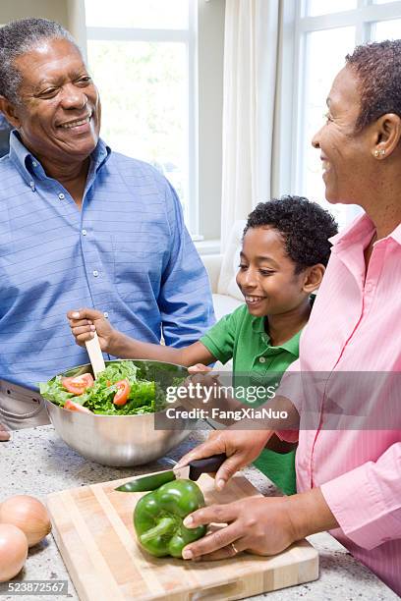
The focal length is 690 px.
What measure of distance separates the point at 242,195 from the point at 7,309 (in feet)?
11.5

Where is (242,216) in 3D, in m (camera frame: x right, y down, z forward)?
(0.30, -0.60, 4.98)

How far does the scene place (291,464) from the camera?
4.49 feet

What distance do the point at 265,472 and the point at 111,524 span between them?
462 mm

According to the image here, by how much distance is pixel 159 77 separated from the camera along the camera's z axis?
521cm

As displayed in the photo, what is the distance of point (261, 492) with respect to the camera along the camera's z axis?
3.92 feet

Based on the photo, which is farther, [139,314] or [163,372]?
[139,314]

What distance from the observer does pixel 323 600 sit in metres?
0.93

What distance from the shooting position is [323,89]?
4652 millimetres

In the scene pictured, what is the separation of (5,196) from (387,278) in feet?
3.17

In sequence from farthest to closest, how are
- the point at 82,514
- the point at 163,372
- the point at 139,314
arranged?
the point at 139,314 → the point at 163,372 → the point at 82,514

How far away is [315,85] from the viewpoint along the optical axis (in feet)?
15.5

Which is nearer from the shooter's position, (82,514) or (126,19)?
(82,514)

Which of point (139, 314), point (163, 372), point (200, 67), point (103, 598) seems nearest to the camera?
point (103, 598)

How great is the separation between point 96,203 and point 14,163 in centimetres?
22

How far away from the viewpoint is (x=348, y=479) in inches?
38.1

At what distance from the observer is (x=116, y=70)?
5066 mm

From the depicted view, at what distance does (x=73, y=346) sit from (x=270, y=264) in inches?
19.7

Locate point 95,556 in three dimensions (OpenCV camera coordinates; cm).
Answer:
(-14, 35, 96)

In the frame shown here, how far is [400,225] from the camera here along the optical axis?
99cm

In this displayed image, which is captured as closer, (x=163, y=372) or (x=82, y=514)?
(x=82, y=514)

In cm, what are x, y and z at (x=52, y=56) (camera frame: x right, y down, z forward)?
(-32, -53, 150)

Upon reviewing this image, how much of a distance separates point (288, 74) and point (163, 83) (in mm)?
995
